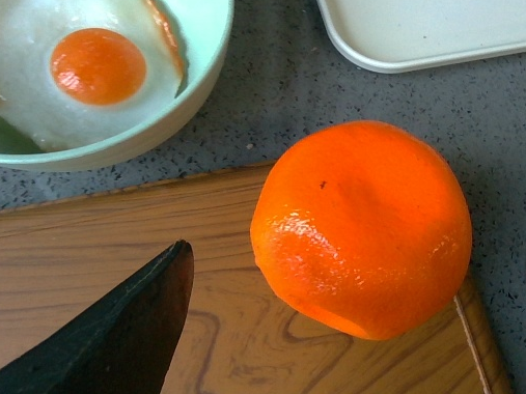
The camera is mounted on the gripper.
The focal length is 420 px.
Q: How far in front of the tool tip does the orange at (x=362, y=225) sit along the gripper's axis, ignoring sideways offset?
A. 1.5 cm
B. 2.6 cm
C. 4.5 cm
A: A
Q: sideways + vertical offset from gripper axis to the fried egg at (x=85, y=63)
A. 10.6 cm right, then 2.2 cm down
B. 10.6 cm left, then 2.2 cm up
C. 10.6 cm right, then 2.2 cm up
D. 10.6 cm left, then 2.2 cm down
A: B
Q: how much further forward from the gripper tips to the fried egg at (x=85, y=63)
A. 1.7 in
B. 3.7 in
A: B
